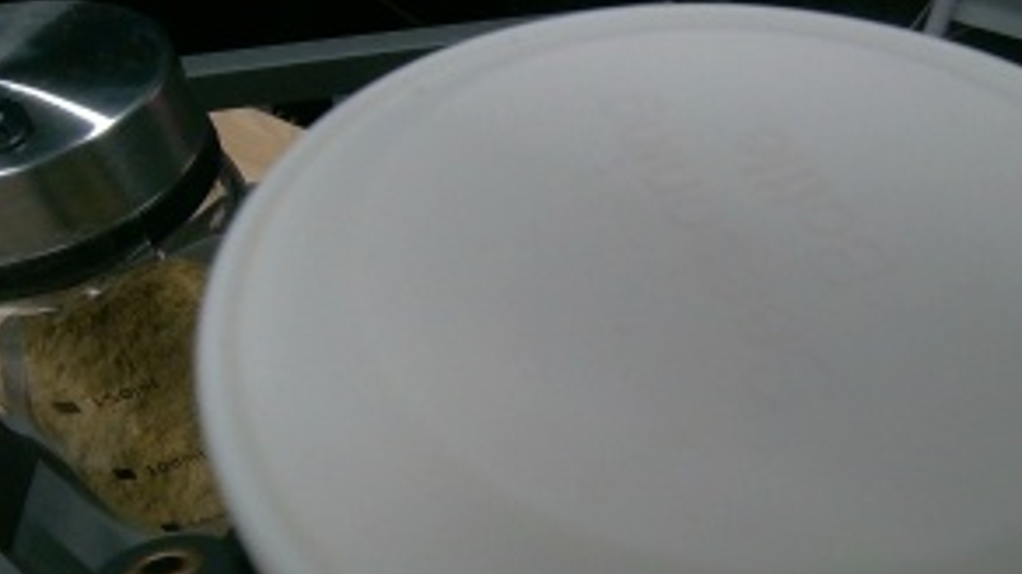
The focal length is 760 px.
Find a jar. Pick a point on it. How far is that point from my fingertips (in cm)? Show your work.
Where the fingertips would meet: at (643, 404), depth ≈ 11.2 cm
Jar: at (47, 183), depth ≈ 10.7 cm
Ahead = object depth - fingertip depth = 10.7 - 11.2 = -0.5 cm
Right of the fingertips ≈ -8.5 cm
Down from the fingertips ≈ -3.2 cm
Distance = √(ahead² + right² + down²) = √((-0.5)² + (-8.5)² + (-3.2)²) = 9.1 cm
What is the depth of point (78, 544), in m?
0.180
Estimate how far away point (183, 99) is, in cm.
12.3
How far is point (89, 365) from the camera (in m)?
0.128
